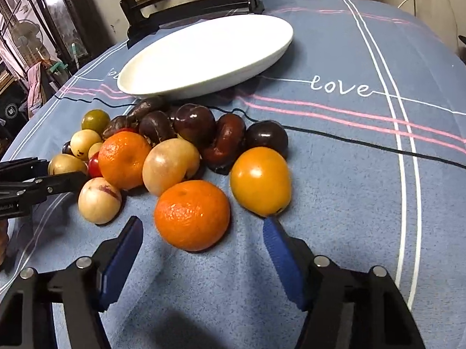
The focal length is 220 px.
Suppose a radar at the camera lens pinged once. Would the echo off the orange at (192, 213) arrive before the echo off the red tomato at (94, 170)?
Yes.
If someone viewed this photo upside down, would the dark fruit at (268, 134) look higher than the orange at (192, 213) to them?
No.
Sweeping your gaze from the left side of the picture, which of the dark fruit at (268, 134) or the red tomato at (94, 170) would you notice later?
The dark fruit.
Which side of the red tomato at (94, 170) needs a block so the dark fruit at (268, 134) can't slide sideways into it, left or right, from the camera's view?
Right.
